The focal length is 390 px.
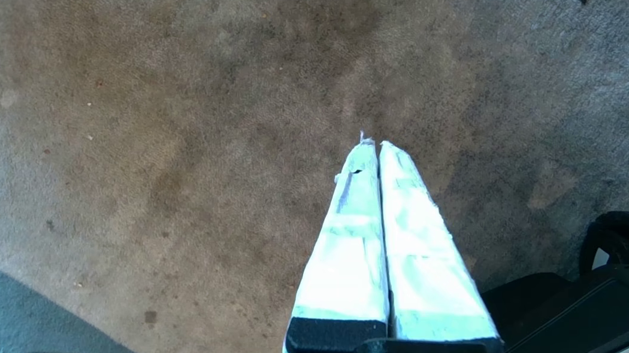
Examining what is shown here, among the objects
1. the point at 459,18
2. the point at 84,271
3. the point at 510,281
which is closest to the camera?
the point at 459,18

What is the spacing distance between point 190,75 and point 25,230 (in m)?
0.33

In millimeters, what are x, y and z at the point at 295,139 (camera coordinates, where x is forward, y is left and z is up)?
(490, 24, 46)

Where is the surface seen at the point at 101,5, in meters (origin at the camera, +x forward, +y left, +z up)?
(0.471, 0.250, 0.202)

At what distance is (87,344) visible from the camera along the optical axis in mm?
601

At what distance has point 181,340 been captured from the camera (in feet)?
1.91

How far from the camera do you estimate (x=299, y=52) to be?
463 mm

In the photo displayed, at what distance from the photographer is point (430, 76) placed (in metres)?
0.46

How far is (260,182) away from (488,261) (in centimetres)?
32.1

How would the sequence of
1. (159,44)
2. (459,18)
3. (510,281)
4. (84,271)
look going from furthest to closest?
1. (84,271)
2. (510,281)
3. (159,44)
4. (459,18)

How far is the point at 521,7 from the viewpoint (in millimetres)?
427

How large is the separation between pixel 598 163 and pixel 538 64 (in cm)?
14.8

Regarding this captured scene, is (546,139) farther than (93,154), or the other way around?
(93,154)

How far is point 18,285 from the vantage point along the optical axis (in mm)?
583

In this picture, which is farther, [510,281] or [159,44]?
[510,281]

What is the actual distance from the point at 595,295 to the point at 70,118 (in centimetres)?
59.8

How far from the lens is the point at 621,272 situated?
0.981 feet

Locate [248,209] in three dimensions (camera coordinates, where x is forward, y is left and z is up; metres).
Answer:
(0.519, 0.087, -0.044)

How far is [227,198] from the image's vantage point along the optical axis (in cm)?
51.7

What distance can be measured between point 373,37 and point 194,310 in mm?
441

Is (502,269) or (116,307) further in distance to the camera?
(116,307)

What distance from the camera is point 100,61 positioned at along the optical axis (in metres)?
0.49

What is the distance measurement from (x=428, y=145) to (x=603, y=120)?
21.4cm
